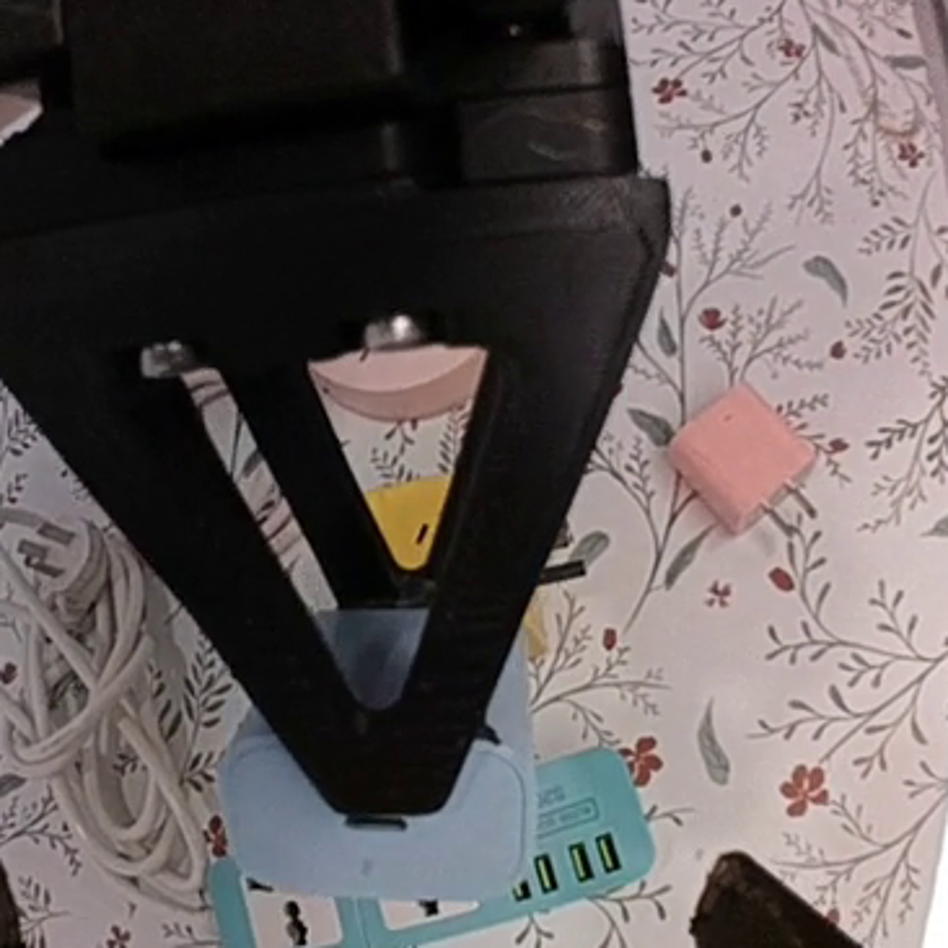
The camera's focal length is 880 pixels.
Working up from the photo's lower edge, would the pink plug be met sooner than the teal power strip? Answer: No.
In a 1x2 grid whose cells are indexed by increasing x, which cell contains the pink plug, column 0 or column 1? Answer: Column 1.
Is there more horizontal room between the pink plug and the left edge of the photo than between it and the right edge? Answer: Yes.
Relative to the teal power strip, does the gripper go away from or toward it when sliding slightly left in the camera's view? Answer: Away from.
